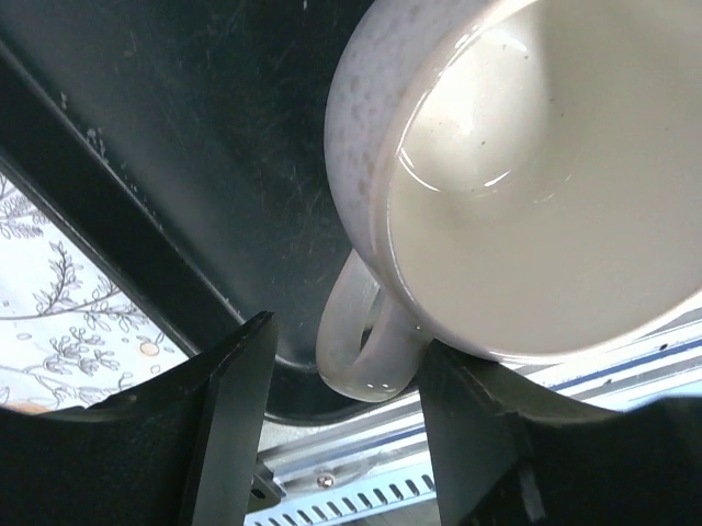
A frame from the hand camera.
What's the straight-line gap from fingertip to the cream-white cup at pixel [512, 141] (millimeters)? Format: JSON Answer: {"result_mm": 87}
